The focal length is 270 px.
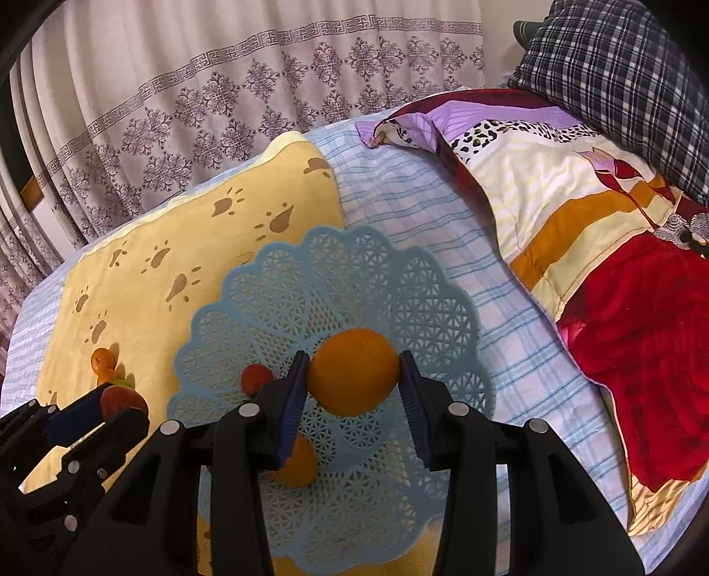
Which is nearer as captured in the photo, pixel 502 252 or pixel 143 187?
pixel 502 252

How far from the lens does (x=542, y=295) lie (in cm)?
16.8

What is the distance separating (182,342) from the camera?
23.7cm

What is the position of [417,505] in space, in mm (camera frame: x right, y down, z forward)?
(31, 103, 98)

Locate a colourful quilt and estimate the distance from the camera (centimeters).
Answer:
[576,200], 16.7 centimeters

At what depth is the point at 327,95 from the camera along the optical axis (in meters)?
0.648

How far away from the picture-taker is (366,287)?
0.636 ft

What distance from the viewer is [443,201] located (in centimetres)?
29.1

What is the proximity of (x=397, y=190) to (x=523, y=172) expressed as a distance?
16.3 cm

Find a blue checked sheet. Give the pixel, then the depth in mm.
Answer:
(399, 191), 322 mm

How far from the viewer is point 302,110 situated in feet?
2.214

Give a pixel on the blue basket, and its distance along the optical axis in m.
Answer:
(434, 306), 0.153 m

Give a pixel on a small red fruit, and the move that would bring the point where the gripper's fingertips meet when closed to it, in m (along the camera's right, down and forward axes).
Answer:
(256, 378), offset (-0.071, 0.027, 0.054)

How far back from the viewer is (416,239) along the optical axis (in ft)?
0.868

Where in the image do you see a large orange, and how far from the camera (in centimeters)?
[353,371], 10.2 centimeters

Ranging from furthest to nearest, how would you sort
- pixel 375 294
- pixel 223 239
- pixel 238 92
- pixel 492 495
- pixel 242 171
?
pixel 238 92
pixel 242 171
pixel 223 239
pixel 375 294
pixel 492 495

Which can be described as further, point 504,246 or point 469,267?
point 469,267

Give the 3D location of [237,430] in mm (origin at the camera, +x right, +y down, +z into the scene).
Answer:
(-33, 41, 67)

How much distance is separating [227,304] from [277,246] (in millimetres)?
63

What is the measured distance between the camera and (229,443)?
0.061m

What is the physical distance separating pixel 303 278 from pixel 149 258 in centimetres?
33.5
